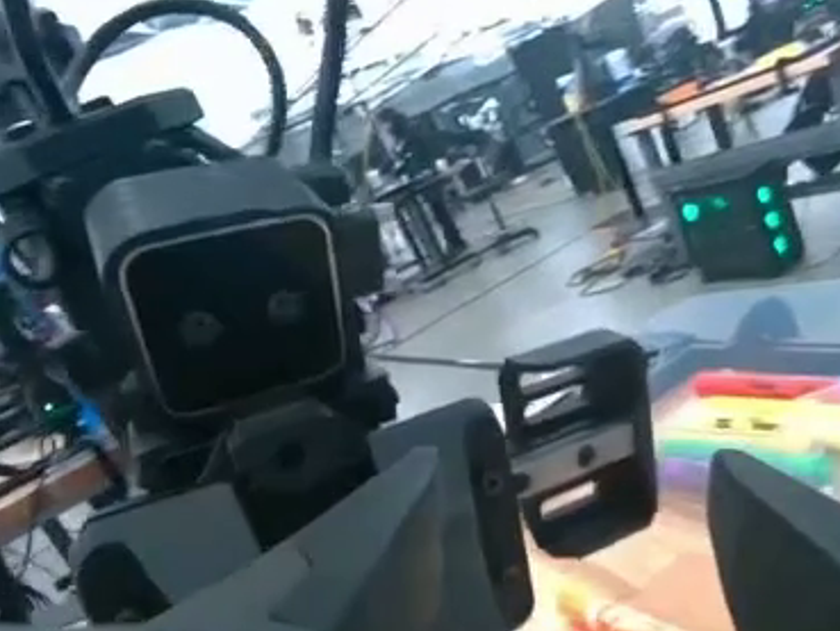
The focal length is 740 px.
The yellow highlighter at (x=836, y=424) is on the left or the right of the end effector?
right

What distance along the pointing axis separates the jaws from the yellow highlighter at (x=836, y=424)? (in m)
0.273

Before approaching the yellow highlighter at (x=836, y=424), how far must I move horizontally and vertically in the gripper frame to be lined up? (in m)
0.170 right, 0.112 down

